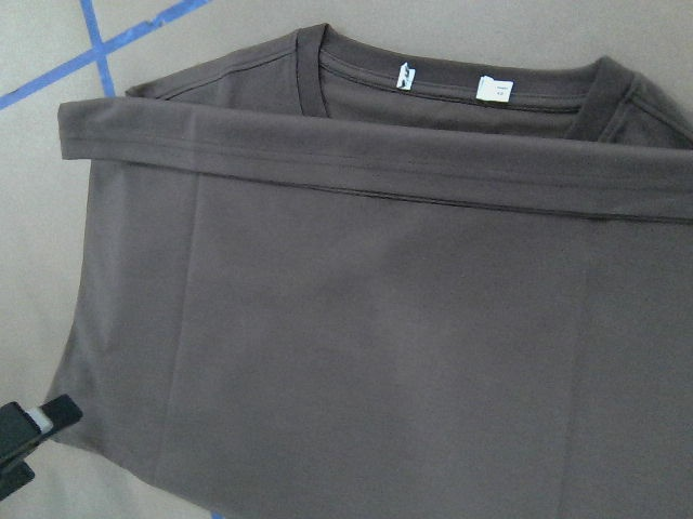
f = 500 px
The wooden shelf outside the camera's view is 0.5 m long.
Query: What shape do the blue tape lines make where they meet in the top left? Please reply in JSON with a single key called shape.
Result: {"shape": "cross"}
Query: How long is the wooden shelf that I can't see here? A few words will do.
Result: 0.5 m long
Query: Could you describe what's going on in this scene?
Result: A dark grey shirt lies on a pale surface, with its bottom hem folded up to just below the collar. Blue tape marks cross each other in the upper left corner. The dark tip of a gripper reaches in from the lower left, beside the fabric.
Query: How far from the camera would you say the shirt at (357, 323) is?
Result: 0.331 meters
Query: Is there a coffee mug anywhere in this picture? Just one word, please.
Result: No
Query: quick check: the point at (505, 84) or the point at (79, 464) closer to cam?
Result: The point at (505, 84)
